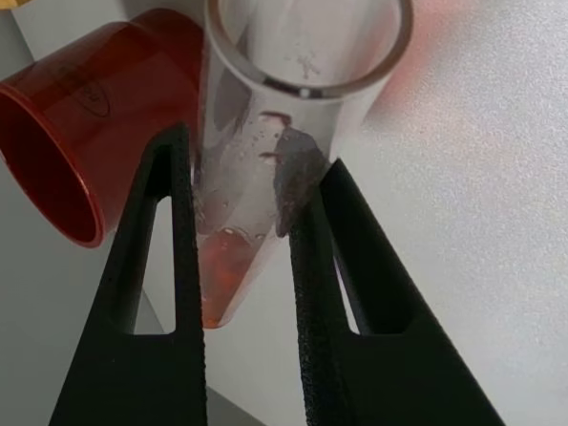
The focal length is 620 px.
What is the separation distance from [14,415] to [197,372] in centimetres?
47.2

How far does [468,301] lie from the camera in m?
0.267

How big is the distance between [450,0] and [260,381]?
35.7 centimetres

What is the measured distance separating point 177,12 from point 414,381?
23.6cm

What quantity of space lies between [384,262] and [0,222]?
40.3cm

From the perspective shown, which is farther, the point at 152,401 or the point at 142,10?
the point at 142,10

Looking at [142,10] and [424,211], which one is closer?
[424,211]

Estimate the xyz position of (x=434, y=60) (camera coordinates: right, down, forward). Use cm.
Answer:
(4.8, -4.9, 20.5)

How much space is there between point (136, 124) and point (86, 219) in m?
0.064

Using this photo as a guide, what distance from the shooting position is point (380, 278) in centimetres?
9.6

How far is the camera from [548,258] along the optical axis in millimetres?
224

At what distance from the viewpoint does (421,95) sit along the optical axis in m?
0.218

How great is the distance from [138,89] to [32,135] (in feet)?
0.246

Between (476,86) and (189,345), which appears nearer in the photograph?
(189,345)

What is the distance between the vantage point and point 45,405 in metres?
0.498

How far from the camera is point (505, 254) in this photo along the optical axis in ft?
0.776

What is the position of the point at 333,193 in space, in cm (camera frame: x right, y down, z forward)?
(0.8, -0.4, 11.2)

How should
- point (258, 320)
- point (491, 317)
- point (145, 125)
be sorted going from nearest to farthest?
1. point (145, 125)
2. point (491, 317)
3. point (258, 320)

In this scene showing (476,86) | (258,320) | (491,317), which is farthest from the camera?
(258,320)

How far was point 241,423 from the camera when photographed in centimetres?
68.2

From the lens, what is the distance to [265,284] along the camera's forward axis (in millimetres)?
380

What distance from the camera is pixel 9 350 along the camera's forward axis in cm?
46.1

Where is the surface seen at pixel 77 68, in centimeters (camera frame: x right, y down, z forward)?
(-8.4, -5.9, 23.8)
